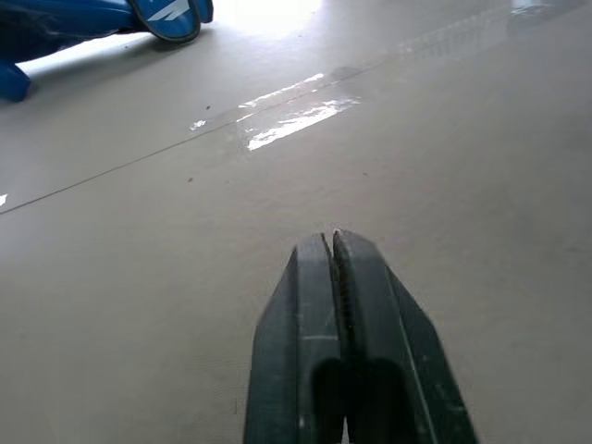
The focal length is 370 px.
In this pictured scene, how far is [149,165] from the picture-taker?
207 mm

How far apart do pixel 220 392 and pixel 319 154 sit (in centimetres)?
11.9

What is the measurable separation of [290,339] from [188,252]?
3.89 inches

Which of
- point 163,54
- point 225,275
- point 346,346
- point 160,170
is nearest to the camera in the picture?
point 346,346

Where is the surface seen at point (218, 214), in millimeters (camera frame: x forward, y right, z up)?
(164, -34, 4)

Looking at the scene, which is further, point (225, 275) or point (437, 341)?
point (225, 275)

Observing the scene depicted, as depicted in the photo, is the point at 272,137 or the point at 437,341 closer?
the point at 437,341

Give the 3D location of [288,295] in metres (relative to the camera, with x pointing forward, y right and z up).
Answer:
(0.071, -0.001, -0.014)

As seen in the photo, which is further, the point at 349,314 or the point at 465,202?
the point at 465,202

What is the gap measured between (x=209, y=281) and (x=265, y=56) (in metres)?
0.219

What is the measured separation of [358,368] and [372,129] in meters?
0.149

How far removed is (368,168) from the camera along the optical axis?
0.541 ft

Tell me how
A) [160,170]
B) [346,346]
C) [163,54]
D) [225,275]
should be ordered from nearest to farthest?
[346,346] < [225,275] < [160,170] < [163,54]

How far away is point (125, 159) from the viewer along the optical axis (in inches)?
8.51

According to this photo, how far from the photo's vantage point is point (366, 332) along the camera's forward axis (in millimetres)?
61

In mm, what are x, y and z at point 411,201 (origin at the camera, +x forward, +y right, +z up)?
(145, 46, 9)

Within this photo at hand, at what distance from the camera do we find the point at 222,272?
0.138 metres

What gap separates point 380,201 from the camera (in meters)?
0.149

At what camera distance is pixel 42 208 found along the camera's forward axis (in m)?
0.198

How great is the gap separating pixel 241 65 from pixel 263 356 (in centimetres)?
27.3

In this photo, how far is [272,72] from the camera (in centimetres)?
26.4

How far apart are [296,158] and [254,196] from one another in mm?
31

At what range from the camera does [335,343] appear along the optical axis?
6.0cm
